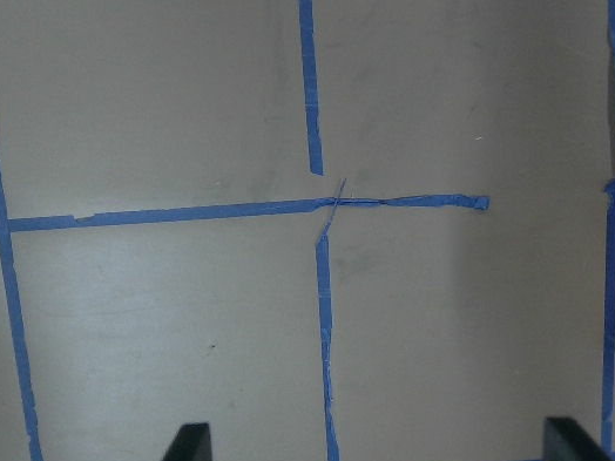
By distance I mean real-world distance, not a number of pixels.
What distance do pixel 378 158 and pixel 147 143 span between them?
0.585 ft

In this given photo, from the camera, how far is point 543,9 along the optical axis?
1.332 feet

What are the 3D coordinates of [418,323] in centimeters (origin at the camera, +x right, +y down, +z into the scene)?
(9.2, 7.7, 44.5)

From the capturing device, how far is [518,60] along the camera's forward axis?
41.2cm

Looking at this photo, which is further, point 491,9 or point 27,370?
point 27,370

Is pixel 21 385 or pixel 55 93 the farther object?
pixel 21 385

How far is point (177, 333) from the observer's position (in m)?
0.446

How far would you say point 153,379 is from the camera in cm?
45.2

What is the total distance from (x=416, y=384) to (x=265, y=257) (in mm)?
166

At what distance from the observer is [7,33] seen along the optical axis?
0.408 metres

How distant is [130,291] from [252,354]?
0.361 feet

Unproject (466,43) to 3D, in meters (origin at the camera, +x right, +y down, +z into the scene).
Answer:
(0.122, -0.143, 0.410)

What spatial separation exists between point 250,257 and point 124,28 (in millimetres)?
195

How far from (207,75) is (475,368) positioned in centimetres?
32.2

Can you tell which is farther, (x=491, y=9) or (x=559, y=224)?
(x=559, y=224)

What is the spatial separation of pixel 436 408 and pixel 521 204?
18.6 centimetres

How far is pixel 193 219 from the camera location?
431mm

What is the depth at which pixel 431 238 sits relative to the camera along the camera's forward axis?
1.425ft

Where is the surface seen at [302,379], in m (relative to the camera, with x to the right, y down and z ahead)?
(-0.004, 0.124, 0.453)

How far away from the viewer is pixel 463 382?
1.488 feet

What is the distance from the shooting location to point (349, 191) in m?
0.428
